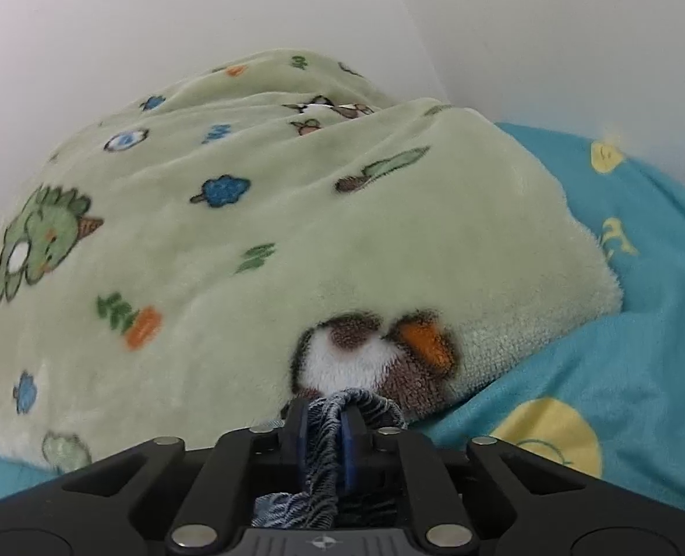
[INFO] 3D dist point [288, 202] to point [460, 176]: 15 centimetres
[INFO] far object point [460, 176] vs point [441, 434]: point [460, 176]
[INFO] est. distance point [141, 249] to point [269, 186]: 13 centimetres
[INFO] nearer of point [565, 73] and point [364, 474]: point [364, 474]
